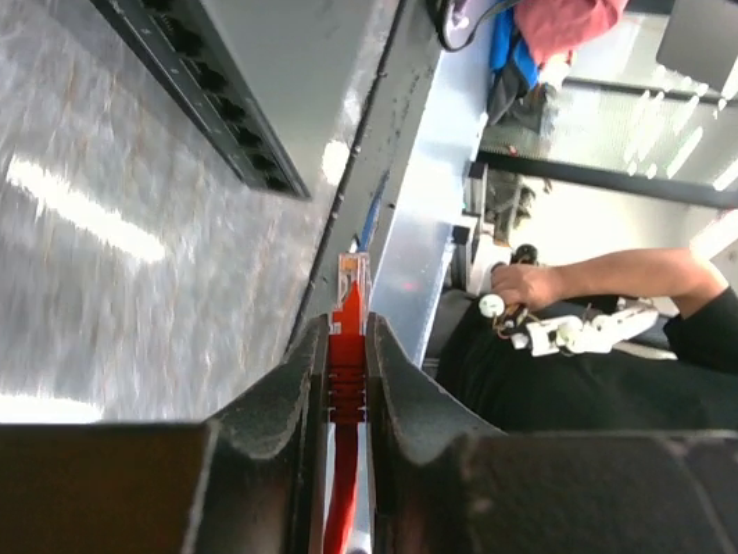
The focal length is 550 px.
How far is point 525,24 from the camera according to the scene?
2.529ft

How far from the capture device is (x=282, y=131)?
0.16 m

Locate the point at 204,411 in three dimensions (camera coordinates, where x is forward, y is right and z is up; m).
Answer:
(0.213, -0.065, -0.053)

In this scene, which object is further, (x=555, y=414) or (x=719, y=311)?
(x=719, y=311)

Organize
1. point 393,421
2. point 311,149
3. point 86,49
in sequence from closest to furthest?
point 393,421, point 86,49, point 311,149

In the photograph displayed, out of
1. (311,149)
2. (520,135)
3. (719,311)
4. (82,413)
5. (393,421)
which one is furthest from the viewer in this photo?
(520,135)

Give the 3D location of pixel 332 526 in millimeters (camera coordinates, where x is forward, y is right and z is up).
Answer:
(116, -8, -53)

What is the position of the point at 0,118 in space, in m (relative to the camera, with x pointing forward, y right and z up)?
(0.103, -0.073, 0.031)

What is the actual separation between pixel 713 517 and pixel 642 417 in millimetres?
946

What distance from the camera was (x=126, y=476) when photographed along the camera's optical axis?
0.105ft

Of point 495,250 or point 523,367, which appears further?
point 495,250

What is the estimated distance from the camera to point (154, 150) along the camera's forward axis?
5.85 inches

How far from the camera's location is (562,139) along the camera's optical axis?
4330 mm

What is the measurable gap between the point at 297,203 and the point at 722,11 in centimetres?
103.6

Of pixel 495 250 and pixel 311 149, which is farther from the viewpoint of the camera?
pixel 495 250

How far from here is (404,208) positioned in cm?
46.4

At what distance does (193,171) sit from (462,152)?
0.62 m

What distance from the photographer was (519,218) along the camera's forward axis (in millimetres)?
4962

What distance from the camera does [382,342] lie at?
12.1cm

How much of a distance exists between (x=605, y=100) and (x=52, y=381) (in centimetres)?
485.7

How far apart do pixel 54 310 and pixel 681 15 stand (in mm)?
1222

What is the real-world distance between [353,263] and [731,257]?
15.324 ft

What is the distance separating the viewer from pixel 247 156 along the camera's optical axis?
0.17m
